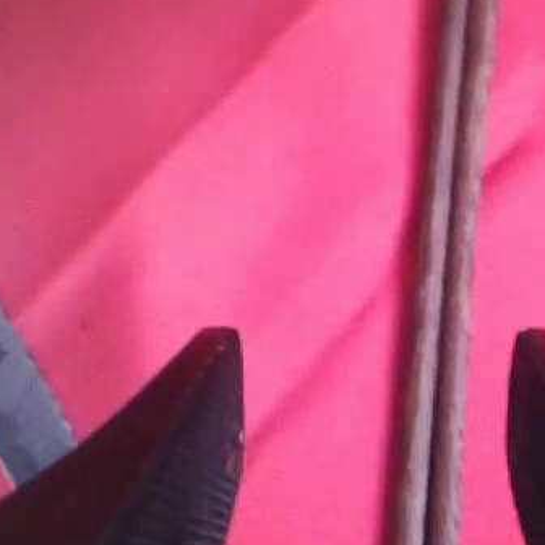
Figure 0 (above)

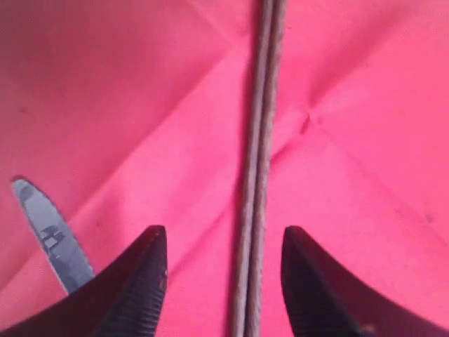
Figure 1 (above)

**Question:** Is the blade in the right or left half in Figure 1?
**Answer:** left

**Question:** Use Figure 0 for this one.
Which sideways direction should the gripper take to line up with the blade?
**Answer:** left

